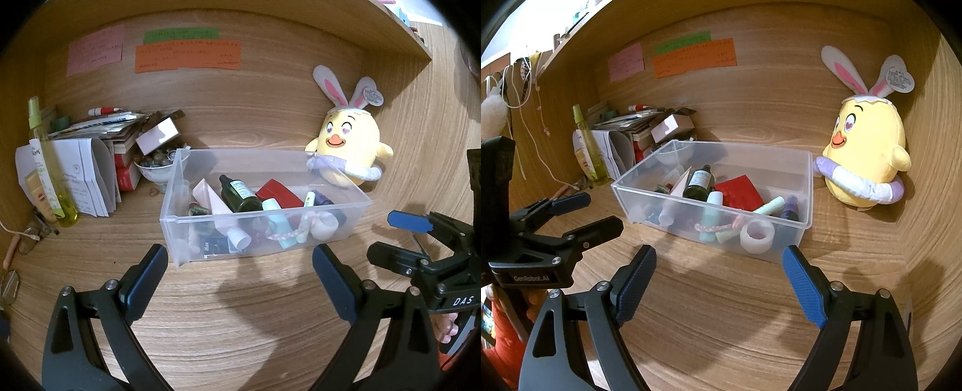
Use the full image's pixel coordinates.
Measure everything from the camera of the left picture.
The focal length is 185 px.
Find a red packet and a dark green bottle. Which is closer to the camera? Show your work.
Red packet: at (283, 194), depth ~ 28.8 cm
Dark green bottle: at (240, 195), depth ~ 24.4 cm
Depths: 24.4 < 28.8
Closer to the camera: dark green bottle
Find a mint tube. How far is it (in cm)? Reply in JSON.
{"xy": [278, 224], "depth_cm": 18.7}
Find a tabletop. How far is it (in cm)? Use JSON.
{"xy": [240, 331], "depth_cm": 14.1}
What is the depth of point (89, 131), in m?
0.193
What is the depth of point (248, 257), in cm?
21.9
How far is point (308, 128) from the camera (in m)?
0.413
